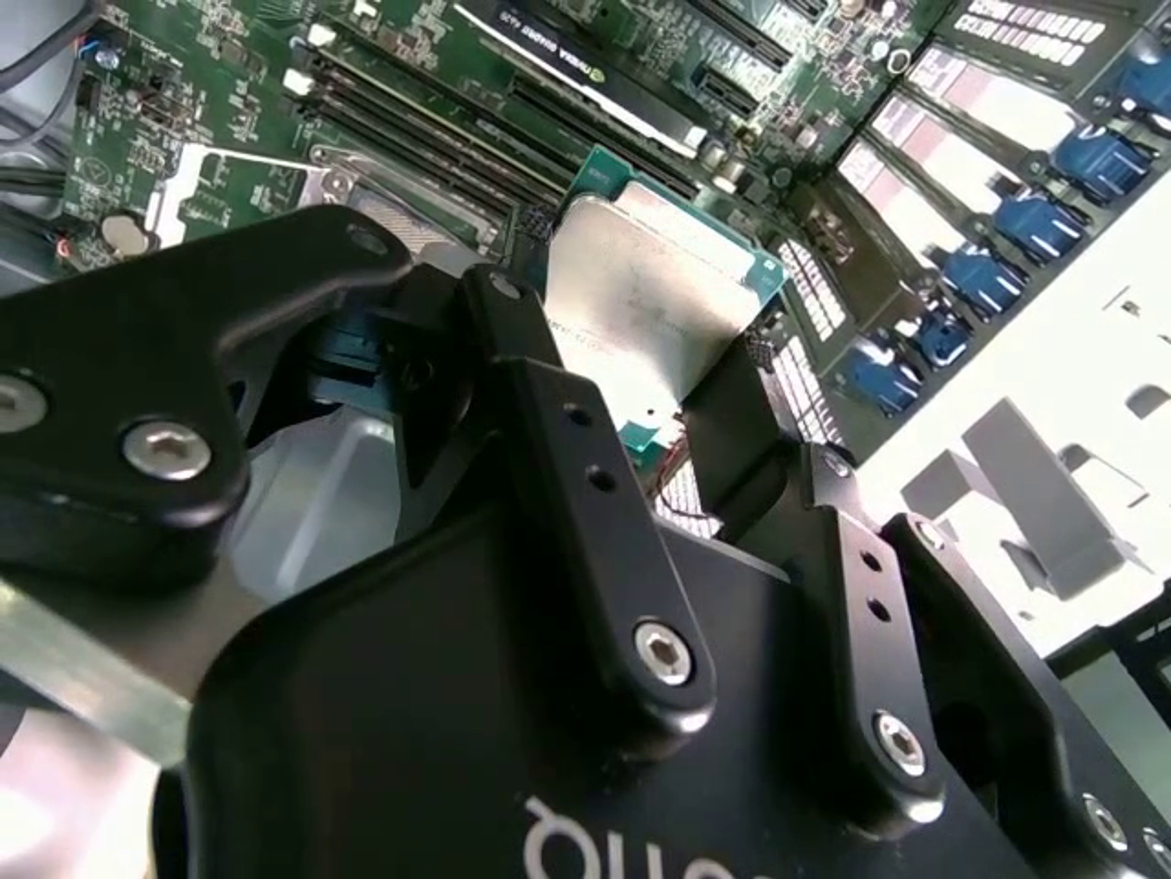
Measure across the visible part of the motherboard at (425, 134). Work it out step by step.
True span ≈ 33.1 cm
Edge pixels: (75, 134), (849, 134)
Span in the image = 849 − 75 = 774 px
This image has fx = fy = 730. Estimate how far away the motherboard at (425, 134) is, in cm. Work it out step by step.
Depth = focal length × true span / span in the image = 730 × 33.1 / 774 = 31.2 cm
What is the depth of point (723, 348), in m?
0.155
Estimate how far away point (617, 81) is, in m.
0.229
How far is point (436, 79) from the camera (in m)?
0.292
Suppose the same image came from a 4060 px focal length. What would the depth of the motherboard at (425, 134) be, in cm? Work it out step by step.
Depth = focal length × true span / span in the image = 4060 × 33.1 / 774 = 173.6 cm
